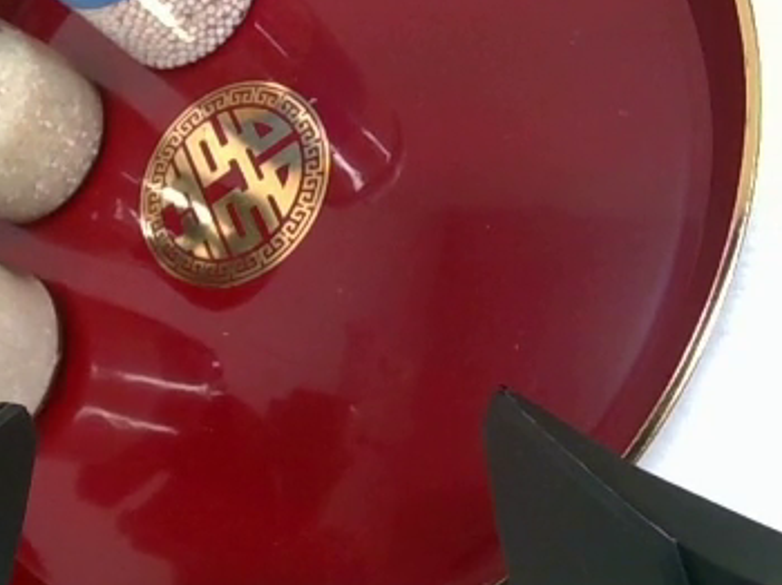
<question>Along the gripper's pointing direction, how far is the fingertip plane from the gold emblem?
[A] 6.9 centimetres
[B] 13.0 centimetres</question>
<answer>[B]</answer>
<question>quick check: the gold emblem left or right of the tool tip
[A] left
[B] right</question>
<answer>[A]</answer>
